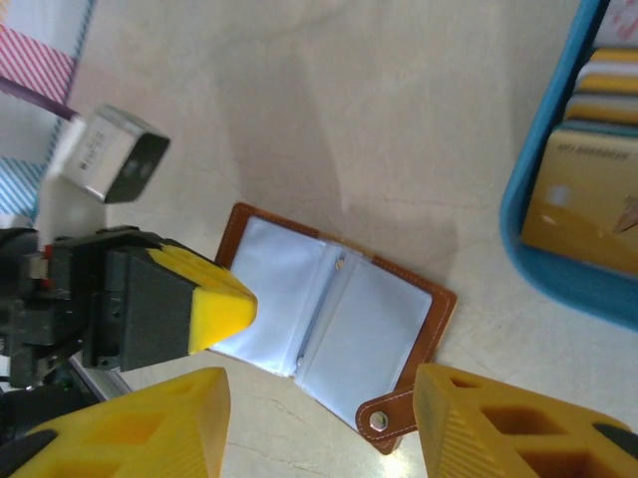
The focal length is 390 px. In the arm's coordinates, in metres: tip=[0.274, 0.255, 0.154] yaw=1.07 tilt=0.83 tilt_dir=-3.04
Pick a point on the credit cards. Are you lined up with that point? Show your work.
Credit cards: at (590, 189)
Where the gripper would land if it went straight down: (462, 346)
Error right in the picture ≈ 0.066 m
Error up in the picture ≈ 0.069 m
Picture right, in the arm's axes = (cos(yaw), sin(yaw)) = (cos(1.07), sin(1.07)) = (0.480, 0.877)
Picture up, in the arm's axes = (-sin(yaw), cos(yaw)) = (-0.877, 0.480)
Move = error right * picture right + error up * picture up = 0.066 * (0.480, 0.877) + 0.069 * (-0.877, 0.480) = (-0.029, 0.091) m
New position = tip + move = (0.274, 0.255) + (-0.029, 0.091) = (0.245, 0.346) m
Distance to move = sqrt((-0.029)^2 + 0.091^2) = 0.096 m
Lined up (within 0.02 m)? 0.096 >= 0.02, so no
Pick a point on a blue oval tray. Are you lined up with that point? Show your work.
Blue oval tray: at (543, 261)
Where the gripper would land if it went straight down: (462, 346)
Error right in the picture ≈ 0.045 m
Error up in the picture ≈ 0.041 m
Picture right, in the arm's axes = (cos(yaw), sin(yaw)) = (cos(1.07), sin(1.07)) = (0.480, 0.877)
Picture up, in the arm's axes = (-sin(yaw), cos(yaw)) = (-0.877, 0.480)
Move = error right * picture right + error up * picture up = 0.045 * (0.480, 0.877) + 0.041 * (-0.877, 0.480) = (-0.014, 0.059) m
New position = tip + move = (0.274, 0.255) + (-0.014, 0.059) = (0.260, 0.314) m
Distance to move = sqrt((-0.014)^2 + 0.059^2) = 0.061 m
Lined up (within 0.02 m)? 0.061 >= 0.02, so no
